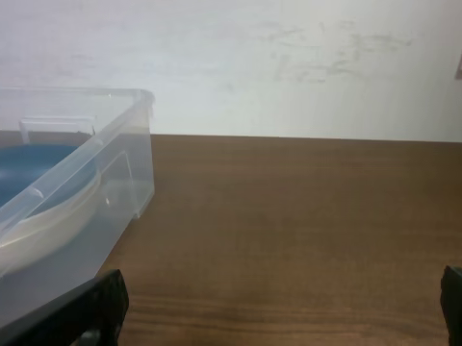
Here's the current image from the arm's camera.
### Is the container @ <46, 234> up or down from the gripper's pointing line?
down

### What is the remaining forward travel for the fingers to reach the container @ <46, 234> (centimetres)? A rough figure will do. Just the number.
11

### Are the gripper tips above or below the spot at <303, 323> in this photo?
above

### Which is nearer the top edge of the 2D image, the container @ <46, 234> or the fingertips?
the container @ <46, 234>

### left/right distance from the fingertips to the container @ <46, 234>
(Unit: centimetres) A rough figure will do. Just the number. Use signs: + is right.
-17

